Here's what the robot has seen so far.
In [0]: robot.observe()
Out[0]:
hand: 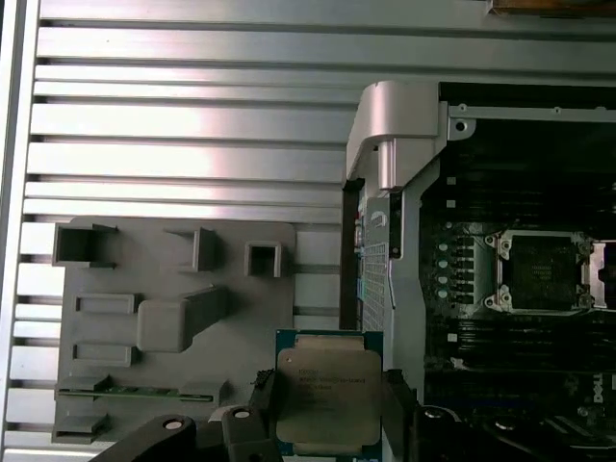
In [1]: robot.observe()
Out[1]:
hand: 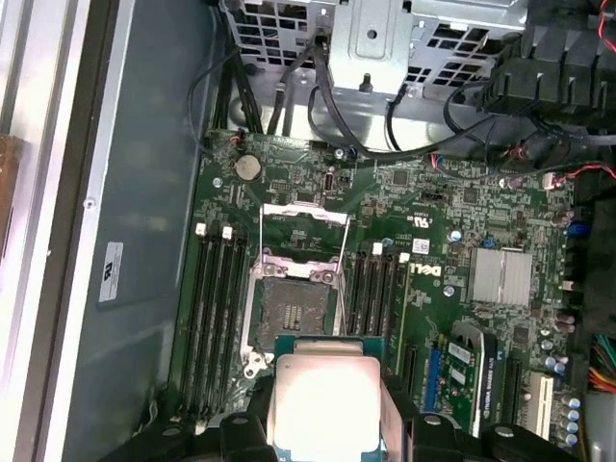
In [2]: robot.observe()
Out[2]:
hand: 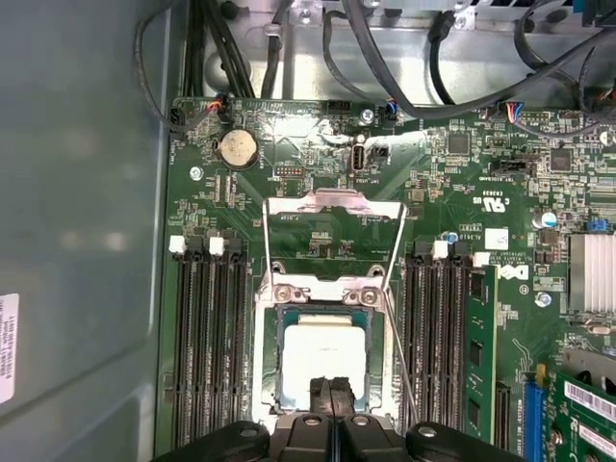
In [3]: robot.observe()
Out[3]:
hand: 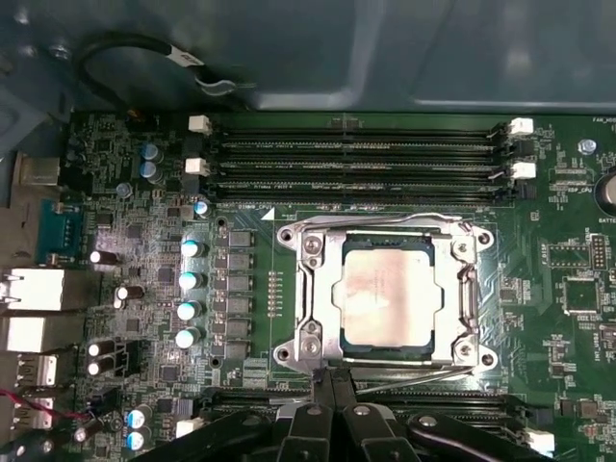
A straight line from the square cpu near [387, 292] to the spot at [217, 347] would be 83 mm long.
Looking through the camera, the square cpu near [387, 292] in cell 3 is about 172 mm away.
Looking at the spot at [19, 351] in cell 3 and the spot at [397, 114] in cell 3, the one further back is the spot at [397, 114] in cell 3.
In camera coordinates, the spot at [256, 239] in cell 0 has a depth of 362 mm.
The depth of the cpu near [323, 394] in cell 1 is 150 mm.
